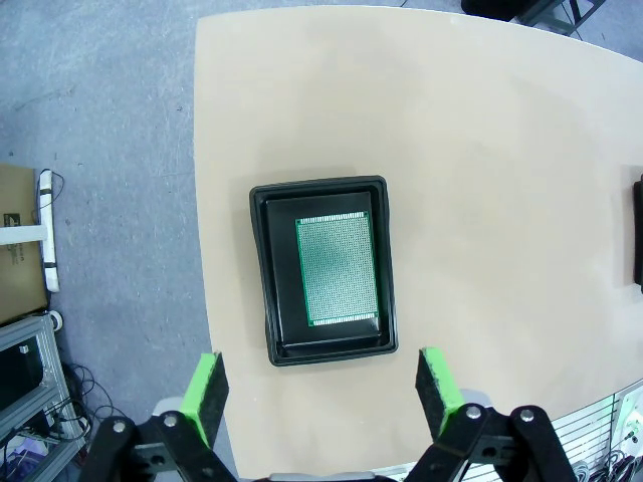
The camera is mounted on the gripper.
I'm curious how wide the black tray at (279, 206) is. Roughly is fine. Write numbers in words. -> five inches
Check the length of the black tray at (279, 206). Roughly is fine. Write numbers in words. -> seven inches
